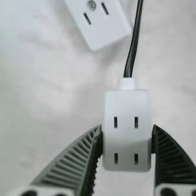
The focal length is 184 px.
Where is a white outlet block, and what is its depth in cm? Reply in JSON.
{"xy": [126, 116], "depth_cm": 11.1}
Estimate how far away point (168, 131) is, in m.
0.170
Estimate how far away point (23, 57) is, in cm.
14.1
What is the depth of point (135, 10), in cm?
12.8
